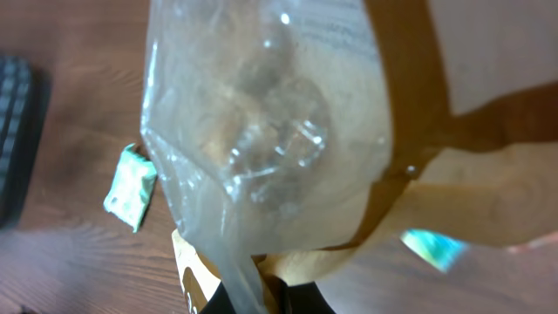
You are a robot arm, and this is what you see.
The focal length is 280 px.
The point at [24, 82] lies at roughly 512 millimeters from the camera.
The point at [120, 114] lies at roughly 499 millimeters from the camera.
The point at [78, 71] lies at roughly 548 millimeters from the camera.
